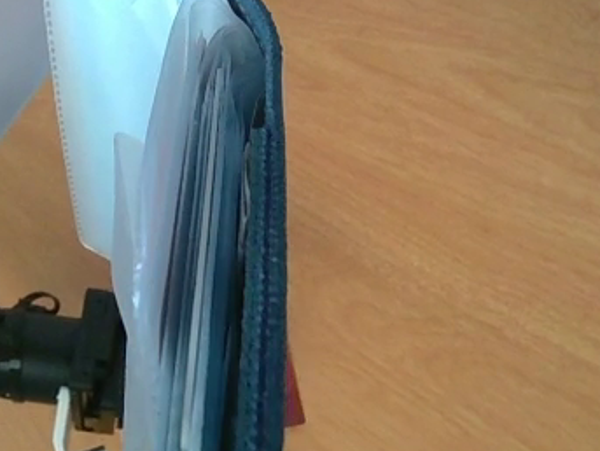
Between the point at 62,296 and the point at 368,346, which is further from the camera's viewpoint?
the point at 62,296

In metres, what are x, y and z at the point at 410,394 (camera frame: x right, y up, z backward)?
(0.065, -0.101, -0.421)

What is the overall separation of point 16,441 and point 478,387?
36.4 cm

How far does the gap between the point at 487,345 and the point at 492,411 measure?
0.127ft

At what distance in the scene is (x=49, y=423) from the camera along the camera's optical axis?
52.5cm

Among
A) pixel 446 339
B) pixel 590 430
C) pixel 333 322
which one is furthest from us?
pixel 333 322

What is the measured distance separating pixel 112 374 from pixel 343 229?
0.192 metres

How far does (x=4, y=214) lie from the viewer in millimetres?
667

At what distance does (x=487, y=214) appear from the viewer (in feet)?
1.489

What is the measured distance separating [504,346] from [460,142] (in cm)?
14.5

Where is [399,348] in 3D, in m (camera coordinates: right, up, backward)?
(0.060, -0.077, -0.437)

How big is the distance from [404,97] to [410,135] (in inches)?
1.38

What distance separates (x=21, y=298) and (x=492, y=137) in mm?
418

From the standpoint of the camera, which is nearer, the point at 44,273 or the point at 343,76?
the point at 343,76

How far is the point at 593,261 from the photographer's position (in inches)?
16.31

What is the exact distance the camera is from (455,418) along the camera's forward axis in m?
0.405

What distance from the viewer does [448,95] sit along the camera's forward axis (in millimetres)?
506

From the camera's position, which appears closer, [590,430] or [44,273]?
[590,430]

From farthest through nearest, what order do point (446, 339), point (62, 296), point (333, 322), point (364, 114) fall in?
point (62, 296), point (364, 114), point (333, 322), point (446, 339)

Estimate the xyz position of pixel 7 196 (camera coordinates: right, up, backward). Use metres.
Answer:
(-0.301, 0.030, -0.677)

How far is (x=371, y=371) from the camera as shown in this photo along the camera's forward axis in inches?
17.21

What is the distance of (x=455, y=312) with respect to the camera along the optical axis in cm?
43.4

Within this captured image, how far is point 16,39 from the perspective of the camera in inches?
30.32
